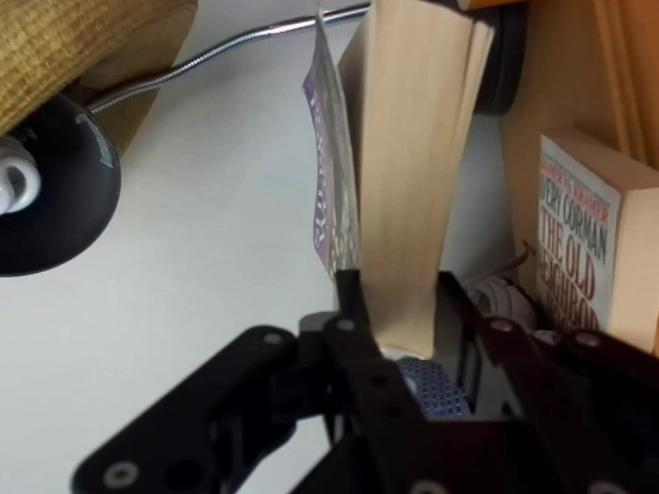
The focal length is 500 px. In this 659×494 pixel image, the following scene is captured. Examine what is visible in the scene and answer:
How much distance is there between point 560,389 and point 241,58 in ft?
1.471

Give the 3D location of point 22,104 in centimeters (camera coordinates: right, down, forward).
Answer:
(-12.6, -5.8, 20.0)

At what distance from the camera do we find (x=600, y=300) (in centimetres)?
22.2

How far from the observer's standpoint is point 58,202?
318 millimetres

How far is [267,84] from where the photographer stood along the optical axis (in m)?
0.481

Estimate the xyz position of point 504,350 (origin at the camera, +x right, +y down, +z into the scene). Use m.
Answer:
(0.040, 0.024, 0.118)

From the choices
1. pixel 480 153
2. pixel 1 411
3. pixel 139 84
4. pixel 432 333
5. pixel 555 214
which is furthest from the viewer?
pixel 1 411

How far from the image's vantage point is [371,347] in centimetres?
11.7

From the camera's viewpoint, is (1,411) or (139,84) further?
(1,411)

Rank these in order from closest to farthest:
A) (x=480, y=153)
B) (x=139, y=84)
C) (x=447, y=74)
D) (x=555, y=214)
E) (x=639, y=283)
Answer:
(x=447, y=74) < (x=639, y=283) < (x=555, y=214) < (x=139, y=84) < (x=480, y=153)

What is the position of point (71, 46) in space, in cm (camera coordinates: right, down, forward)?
(-10.8, -8.4, 20.5)

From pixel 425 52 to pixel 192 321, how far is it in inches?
17.08

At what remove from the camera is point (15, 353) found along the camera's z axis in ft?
1.776

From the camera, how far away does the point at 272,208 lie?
505 millimetres

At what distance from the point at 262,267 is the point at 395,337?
1.146 feet

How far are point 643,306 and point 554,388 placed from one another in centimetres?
14.2

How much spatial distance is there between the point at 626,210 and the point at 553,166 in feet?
0.241

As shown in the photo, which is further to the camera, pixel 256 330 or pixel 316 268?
pixel 316 268

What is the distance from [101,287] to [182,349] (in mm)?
110

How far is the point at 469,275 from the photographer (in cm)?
49.8

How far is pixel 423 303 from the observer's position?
0.554 ft

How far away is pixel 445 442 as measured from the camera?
0.280 ft

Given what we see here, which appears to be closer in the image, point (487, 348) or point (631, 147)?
point (487, 348)
